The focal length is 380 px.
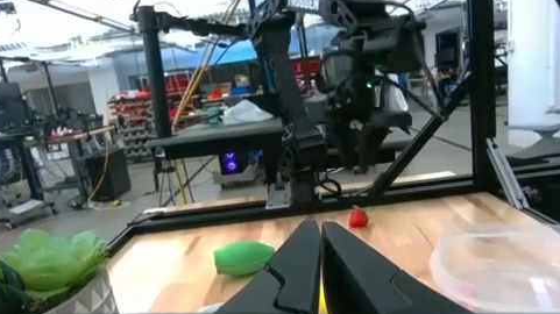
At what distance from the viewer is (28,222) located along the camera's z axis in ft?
11.109

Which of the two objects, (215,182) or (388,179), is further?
(215,182)

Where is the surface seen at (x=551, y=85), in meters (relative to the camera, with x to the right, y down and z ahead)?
(2.487, -0.656, 3.412)

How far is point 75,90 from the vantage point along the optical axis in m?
4.396

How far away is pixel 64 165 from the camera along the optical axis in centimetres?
384.0

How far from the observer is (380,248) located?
57.6 cm

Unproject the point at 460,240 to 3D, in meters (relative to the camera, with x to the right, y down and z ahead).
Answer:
(0.243, 0.112, 0.497)

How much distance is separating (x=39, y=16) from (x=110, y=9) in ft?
2.510

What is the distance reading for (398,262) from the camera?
1.735 ft

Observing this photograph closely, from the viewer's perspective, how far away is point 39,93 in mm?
4259

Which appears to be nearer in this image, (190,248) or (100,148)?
(190,248)

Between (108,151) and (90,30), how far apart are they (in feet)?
5.484

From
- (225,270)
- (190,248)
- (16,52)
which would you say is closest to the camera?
(225,270)

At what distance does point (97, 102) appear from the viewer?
4530 mm

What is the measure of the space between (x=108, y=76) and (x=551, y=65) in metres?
4.623

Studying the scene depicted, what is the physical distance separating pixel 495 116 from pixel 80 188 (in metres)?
3.705

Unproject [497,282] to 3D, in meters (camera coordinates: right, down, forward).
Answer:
(0.230, 0.132, 0.387)

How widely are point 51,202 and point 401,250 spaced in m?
3.943

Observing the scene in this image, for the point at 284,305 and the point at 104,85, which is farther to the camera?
the point at 104,85

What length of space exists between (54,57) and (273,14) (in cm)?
451.6

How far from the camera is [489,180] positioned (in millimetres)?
746

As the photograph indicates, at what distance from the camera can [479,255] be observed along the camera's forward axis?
1.532 feet

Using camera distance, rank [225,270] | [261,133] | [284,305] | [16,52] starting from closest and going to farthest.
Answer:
[284,305]
[225,270]
[261,133]
[16,52]
